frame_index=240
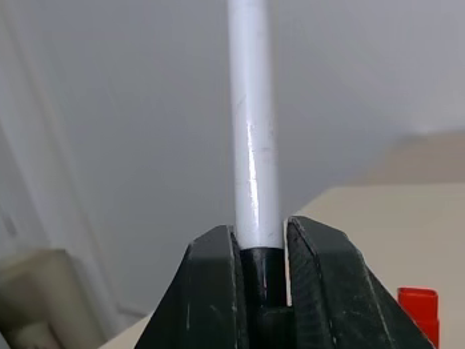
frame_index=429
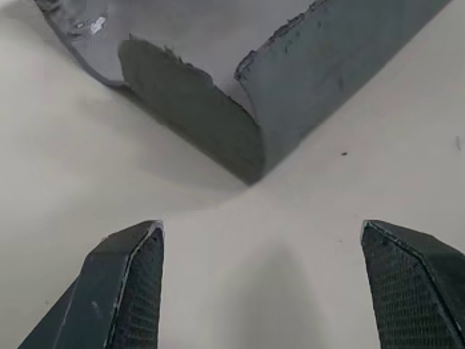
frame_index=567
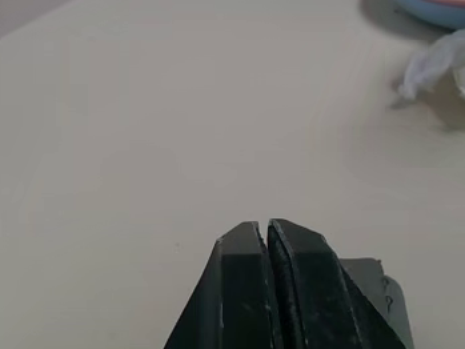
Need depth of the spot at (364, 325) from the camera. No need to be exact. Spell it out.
Sixty-eight millimetres

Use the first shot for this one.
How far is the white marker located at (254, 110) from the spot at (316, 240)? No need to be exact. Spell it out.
Thirty-two millimetres

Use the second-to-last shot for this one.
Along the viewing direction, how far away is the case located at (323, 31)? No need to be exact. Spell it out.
One hundred thirty-eight millimetres

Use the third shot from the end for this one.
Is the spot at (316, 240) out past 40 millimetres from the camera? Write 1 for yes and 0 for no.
1

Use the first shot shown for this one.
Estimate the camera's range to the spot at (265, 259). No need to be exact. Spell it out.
Eighty-nine millimetres

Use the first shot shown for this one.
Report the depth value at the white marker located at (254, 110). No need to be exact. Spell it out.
One hundred three millimetres

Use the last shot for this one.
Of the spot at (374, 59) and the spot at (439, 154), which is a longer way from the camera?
The spot at (374, 59)

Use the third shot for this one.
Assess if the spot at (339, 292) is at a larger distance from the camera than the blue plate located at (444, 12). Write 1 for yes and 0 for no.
0

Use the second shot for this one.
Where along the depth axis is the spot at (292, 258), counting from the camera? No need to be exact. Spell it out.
One hundred twenty-nine millimetres

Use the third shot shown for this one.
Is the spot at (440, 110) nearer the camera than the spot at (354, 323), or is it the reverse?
The spot at (354, 323)

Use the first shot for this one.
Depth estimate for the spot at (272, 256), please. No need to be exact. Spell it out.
Ninety millimetres

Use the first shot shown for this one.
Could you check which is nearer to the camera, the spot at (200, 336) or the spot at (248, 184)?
The spot at (200, 336)

